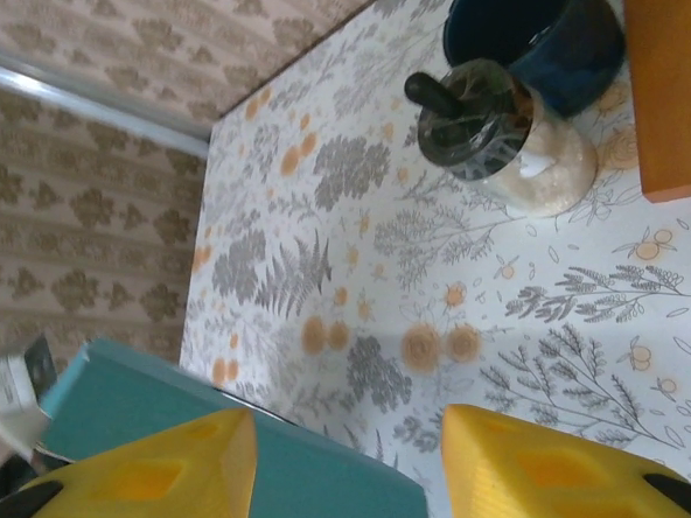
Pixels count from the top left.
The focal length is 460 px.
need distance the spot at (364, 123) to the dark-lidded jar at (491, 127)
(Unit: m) 0.279 meters
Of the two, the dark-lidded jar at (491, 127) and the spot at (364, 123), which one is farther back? The spot at (364, 123)
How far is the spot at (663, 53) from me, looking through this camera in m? 0.263 meters
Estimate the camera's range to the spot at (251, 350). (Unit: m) 0.581 meters
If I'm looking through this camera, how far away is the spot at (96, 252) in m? 0.756 meters
